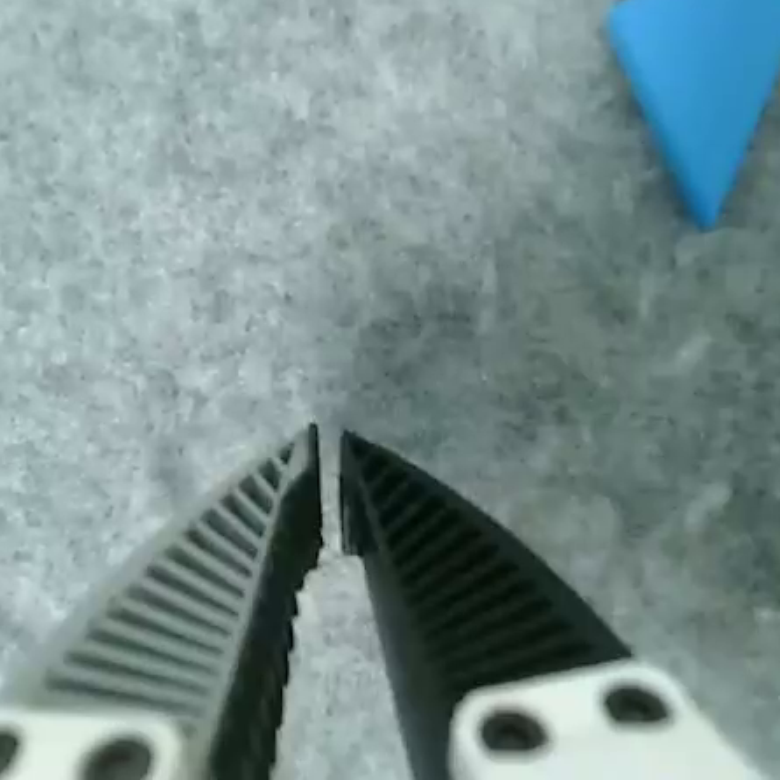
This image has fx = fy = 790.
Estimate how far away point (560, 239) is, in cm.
12.2
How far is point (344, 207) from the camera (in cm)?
12.6
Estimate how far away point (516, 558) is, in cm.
9.7
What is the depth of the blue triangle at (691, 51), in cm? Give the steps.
Physical size ≈ 2.4 cm
Endpoints: (611, 17), (773, 86)
Apparent size = sqrt((773 - 611)^2 + (86 - 17)^2) = 176 px
Depth = focal length * physical size / apparent size = 790 * 2.4 / 176 = 10.8 cm
